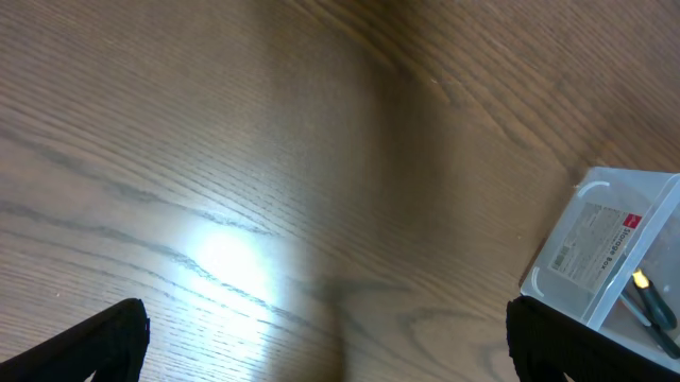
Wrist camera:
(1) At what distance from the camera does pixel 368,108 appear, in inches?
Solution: 12.3
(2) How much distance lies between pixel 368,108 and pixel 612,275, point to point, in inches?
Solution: 10.1
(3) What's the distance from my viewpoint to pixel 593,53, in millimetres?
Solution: 346
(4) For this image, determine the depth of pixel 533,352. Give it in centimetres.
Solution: 7.6
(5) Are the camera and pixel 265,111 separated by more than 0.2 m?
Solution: yes
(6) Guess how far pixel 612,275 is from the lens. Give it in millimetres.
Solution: 292
